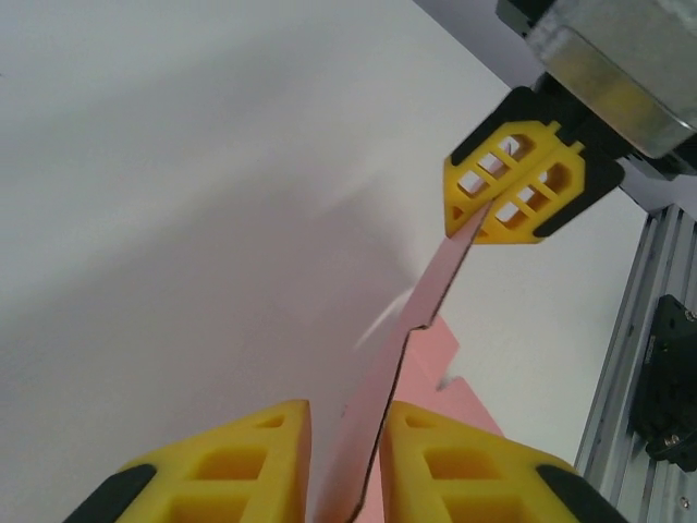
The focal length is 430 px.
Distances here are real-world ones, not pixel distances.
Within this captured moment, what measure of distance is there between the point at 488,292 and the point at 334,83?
0.922 ft

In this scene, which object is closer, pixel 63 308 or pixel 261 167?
pixel 63 308

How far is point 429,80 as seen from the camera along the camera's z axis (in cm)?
56.2

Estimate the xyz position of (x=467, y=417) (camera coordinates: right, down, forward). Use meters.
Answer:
(0.095, 0.121, 0.329)

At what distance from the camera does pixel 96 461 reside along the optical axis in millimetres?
229

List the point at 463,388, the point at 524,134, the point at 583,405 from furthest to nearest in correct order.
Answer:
the point at 583,405
the point at 463,388
the point at 524,134

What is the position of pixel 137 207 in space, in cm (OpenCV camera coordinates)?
(-15.1, -3.9, 30.9)

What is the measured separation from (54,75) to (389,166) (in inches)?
11.85

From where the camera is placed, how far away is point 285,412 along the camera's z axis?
8.3cm

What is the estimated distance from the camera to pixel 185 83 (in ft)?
1.267

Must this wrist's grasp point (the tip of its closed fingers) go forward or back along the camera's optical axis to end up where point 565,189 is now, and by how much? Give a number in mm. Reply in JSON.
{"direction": "forward", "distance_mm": 73}

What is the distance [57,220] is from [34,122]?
0.086 meters

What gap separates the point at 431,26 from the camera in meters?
0.642

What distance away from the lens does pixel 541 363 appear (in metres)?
0.390

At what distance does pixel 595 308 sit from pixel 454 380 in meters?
0.225

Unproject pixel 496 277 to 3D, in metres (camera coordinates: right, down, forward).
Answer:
(0.149, 0.016, 0.421)

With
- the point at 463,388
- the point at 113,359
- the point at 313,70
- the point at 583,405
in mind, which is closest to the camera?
the point at 113,359

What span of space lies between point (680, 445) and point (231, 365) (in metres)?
0.393

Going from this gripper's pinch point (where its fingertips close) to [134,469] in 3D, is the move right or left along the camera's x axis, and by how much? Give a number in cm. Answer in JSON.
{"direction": "left", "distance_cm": 3.3}

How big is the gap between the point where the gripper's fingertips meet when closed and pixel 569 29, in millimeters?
101

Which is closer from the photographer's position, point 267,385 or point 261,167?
point 267,385

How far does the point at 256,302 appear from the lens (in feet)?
1.025

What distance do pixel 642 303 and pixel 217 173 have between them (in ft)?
1.546

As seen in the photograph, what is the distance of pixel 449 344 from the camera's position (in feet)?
1.155

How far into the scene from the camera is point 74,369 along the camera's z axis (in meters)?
0.245

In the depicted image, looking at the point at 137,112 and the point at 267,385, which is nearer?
the point at 267,385

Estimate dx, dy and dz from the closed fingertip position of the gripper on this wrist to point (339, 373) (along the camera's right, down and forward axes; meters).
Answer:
(-0.006, 0.046, 0.217)
